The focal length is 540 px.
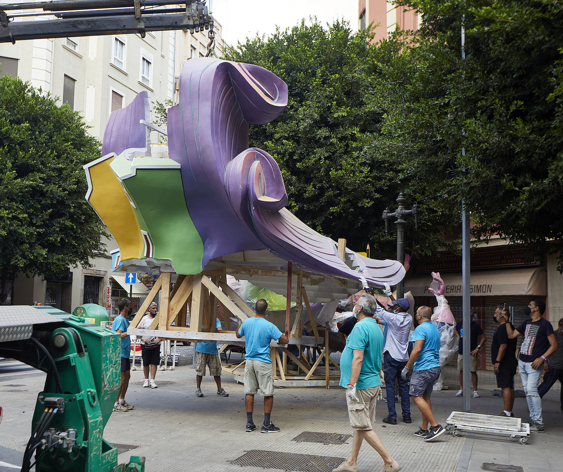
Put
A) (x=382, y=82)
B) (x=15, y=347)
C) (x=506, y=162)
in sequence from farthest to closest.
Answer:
(x=382, y=82) → (x=506, y=162) → (x=15, y=347)

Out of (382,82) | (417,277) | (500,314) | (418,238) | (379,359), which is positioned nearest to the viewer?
(379,359)

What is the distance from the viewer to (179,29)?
29.5ft

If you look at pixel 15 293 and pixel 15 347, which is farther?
pixel 15 293

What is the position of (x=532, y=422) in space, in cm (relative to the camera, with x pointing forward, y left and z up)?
(854, -397, -295)

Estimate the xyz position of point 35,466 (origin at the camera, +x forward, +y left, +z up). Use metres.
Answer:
(3.97, 1.80, -1.70)

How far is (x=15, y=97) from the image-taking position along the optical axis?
2039 cm

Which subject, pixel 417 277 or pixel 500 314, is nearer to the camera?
pixel 500 314

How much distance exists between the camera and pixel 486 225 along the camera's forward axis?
398 inches

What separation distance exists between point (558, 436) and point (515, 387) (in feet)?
21.6

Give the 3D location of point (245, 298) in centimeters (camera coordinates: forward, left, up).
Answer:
(1630, 109, -190)

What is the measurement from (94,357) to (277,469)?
3.04 metres

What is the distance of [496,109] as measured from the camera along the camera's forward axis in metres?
7.77

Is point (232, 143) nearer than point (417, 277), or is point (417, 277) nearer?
point (232, 143)

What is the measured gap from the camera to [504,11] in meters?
6.90

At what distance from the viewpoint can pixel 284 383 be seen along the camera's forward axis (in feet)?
37.2

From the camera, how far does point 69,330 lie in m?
4.02

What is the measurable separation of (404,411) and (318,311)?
230 inches

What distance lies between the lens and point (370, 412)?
619cm

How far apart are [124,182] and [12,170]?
42.4 feet

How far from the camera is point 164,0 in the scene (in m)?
8.84

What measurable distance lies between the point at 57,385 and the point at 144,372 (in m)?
8.72

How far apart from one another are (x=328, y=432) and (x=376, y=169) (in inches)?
419
